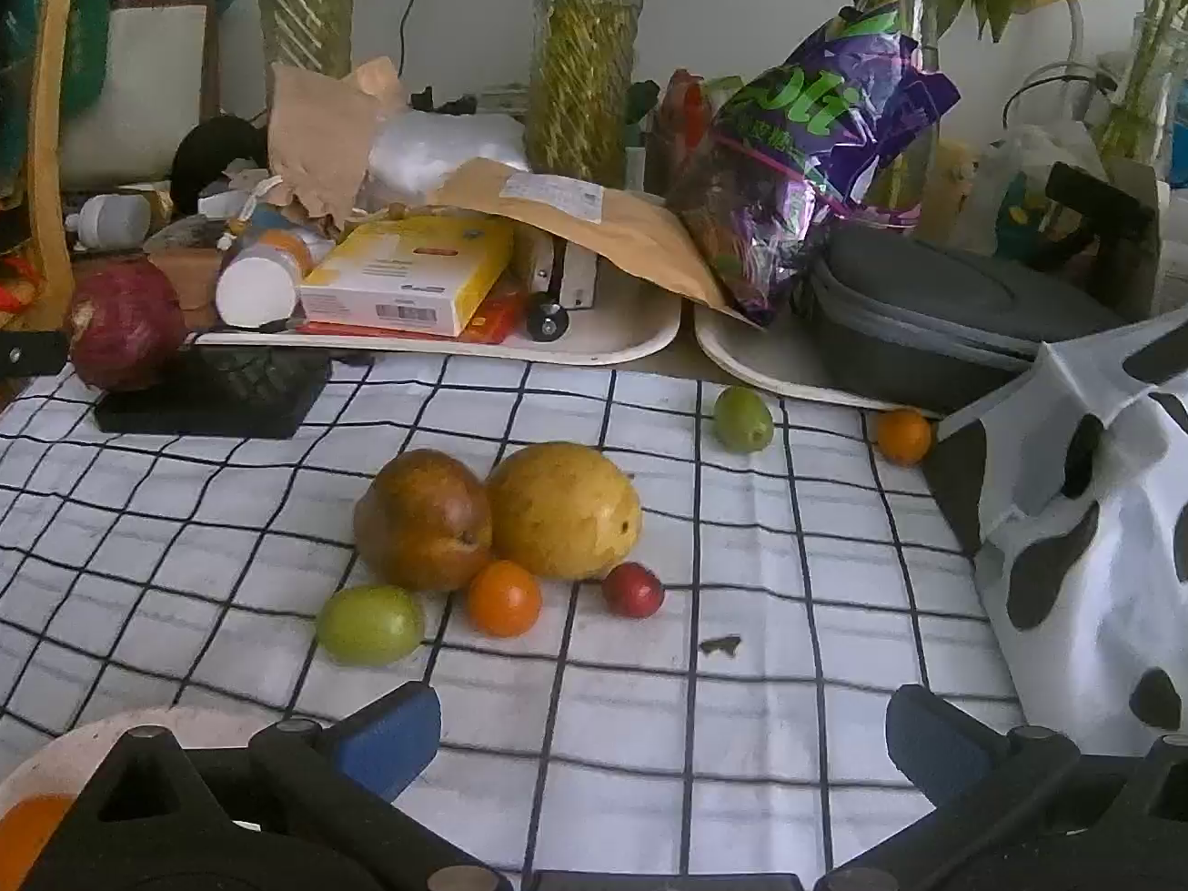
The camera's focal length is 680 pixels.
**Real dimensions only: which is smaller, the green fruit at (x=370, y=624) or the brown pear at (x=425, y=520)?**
The green fruit.

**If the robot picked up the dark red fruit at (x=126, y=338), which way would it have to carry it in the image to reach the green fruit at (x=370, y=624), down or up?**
Down.

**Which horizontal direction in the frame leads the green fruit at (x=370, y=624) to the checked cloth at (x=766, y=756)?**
Right.

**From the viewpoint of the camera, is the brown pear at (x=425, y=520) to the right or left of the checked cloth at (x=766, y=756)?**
Left.

